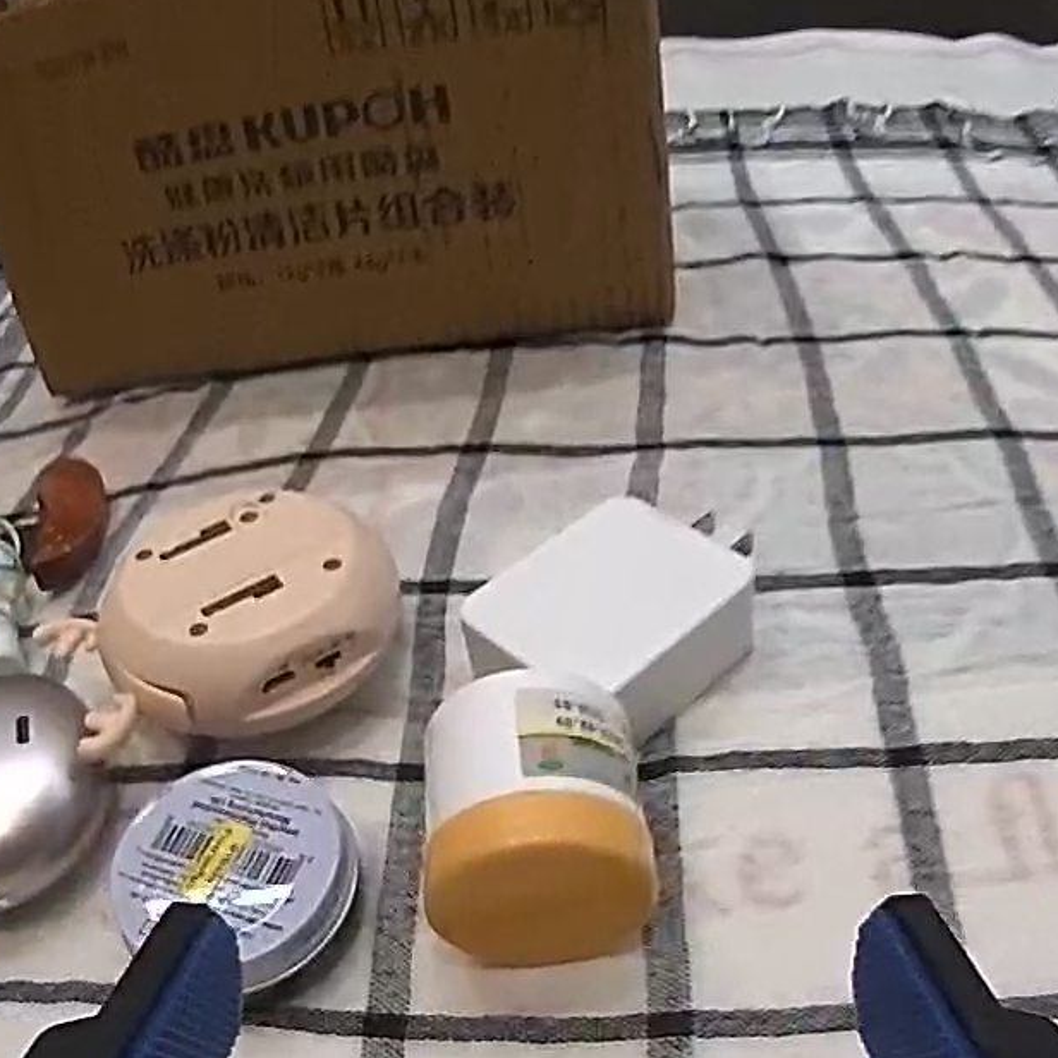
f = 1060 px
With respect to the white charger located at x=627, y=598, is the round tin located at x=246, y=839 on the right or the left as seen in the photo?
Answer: Left
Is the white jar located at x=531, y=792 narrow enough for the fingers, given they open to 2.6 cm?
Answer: No
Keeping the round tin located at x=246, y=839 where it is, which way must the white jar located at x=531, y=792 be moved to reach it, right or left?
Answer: Left
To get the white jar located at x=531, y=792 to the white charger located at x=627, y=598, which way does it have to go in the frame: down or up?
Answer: Up
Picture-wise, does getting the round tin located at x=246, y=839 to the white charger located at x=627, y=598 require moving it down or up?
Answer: Up
